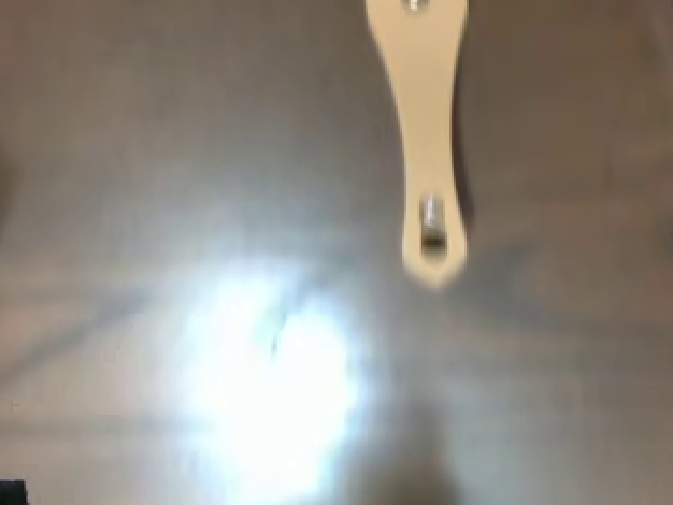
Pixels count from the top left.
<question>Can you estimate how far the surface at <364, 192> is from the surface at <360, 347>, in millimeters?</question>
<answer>Approx. 67mm.</answer>
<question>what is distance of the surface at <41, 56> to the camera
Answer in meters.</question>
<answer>Approx. 0.268m.</answer>
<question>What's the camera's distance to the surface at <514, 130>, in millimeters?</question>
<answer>Approx. 262mm.</answer>
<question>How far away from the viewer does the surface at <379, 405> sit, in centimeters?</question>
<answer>Approx. 30.3cm.</answer>
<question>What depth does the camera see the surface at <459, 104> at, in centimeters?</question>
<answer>Approx. 26.1cm.</answer>
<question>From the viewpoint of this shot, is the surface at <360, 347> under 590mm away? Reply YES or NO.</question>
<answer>YES.</answer>
